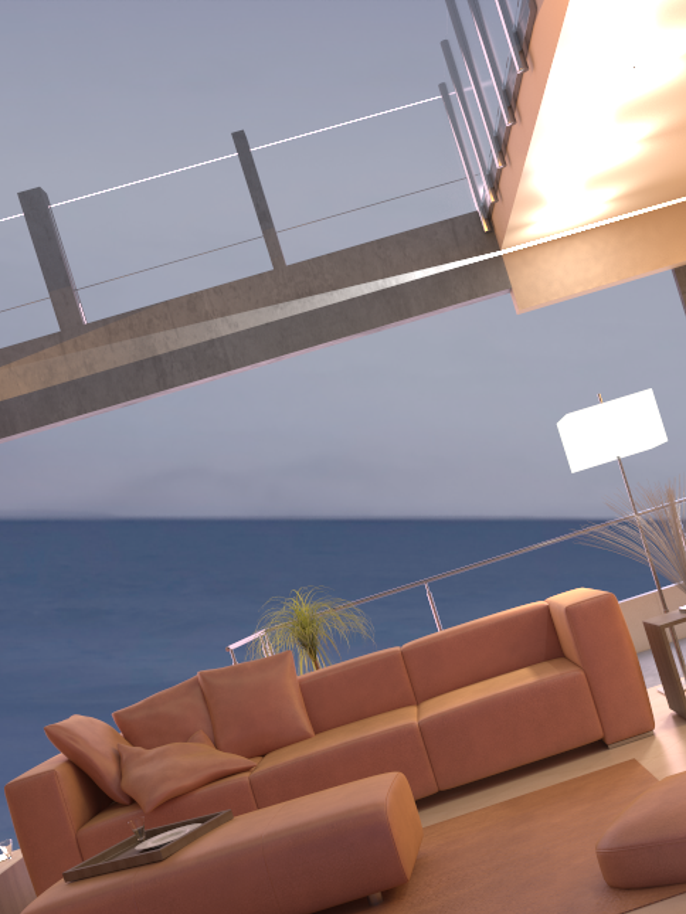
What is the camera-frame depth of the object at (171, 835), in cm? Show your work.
Edges: (136, 850), (199, 823)
Real size across the line of sight: about 24.1 cm
Size in pixels = sqrt((199 - 136)^2 + (850 - 823)^2) = 69 px
Focal length: about 1260 px
Depth = focal length * real size / size in pixels = 1260 * 24.1 / 69 = 440.1 cm
